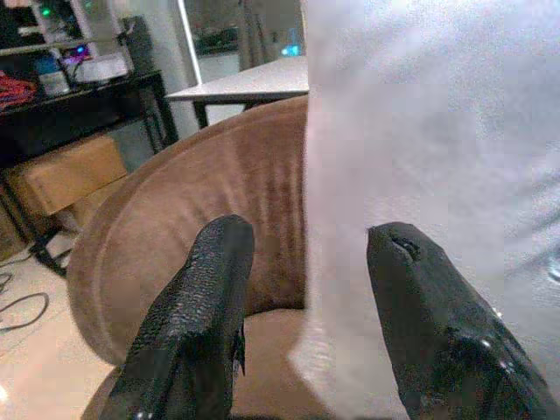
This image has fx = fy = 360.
Q1. I'm trying to tell which is farther from the camera, the spot at (469,59) or the spot at (236,121).
A1. spot at (236,121)

Q2. I'm trying to tell which is farther from the camera, the pillow at (437,157) or the spot at (261,171).
A2. spot at (261,171)

Q3. I'm trying to tell which is farther from the camera, the spot at (479,157) or the spot at (228,386).
A3. spot at (479,157)

Q4. What distance separates the pillow at (437,157) from the spot at (236,121) (millimeters)? Roughly is fine. Just the number.
A4. 542

Q5. how about the spot at (187,274), is it farther than 140 mm from the camera
A5. no

